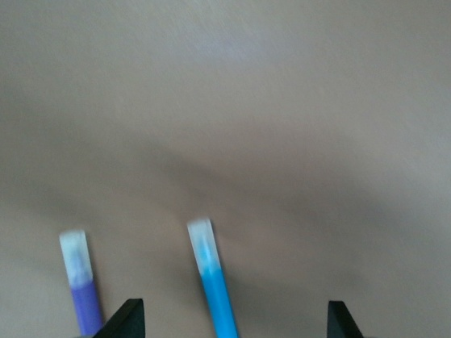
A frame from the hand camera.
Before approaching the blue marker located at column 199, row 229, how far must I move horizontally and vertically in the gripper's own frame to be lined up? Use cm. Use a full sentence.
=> Aligning the claw with the blue marker located at column 199, row 229 in the gripper's own frame takes 2.9 cm left and 3.1 cm up.
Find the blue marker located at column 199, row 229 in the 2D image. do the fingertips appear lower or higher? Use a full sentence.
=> In the 2D image, the fingertips appear lower than the blue marker located at column 199, row 229.
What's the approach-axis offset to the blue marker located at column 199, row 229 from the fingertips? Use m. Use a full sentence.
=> The approach-axis offset between the TCP and the blue marker located at column 199, row 229 is 0.048 m.
